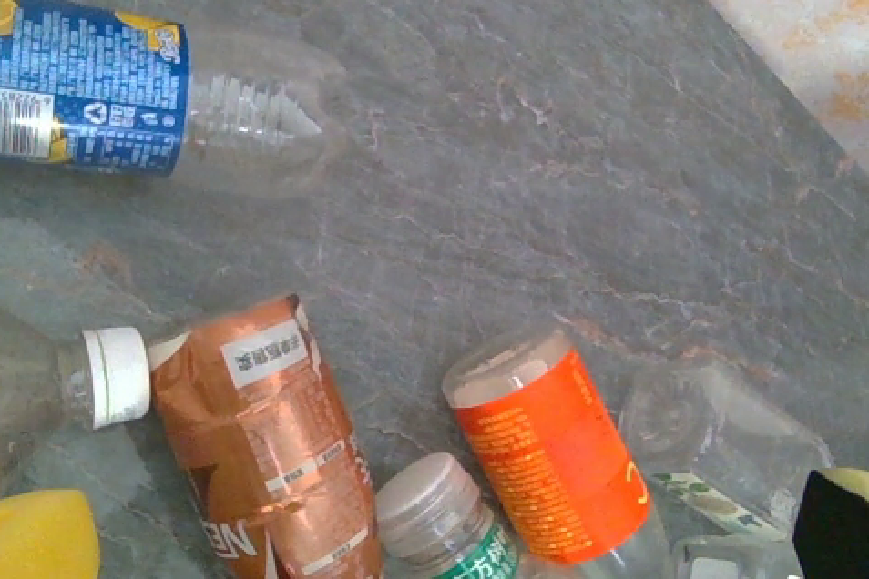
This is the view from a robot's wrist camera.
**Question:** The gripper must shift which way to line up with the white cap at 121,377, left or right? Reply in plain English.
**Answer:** Relative to my fingers, the white cap at 121,377 is on my left.

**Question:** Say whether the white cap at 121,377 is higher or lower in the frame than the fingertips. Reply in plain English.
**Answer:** The white cap at 121,377 is higher in the frame.

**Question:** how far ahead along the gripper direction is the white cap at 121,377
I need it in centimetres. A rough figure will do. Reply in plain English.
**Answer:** Looking down the gripper's axis, the fingertips are behind the white cap at 121,377 by 11 centimeters.

